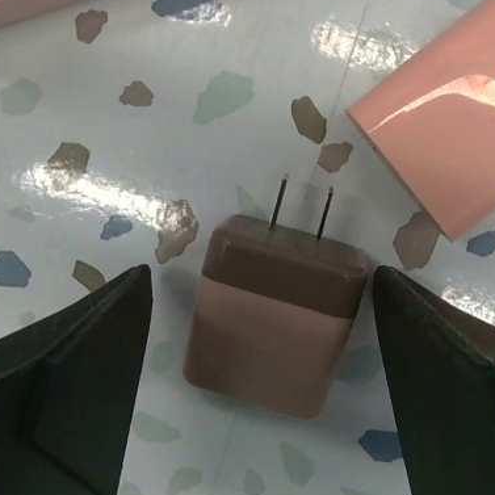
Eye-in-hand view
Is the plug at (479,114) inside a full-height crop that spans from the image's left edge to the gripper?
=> no
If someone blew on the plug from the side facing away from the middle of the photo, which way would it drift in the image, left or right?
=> left
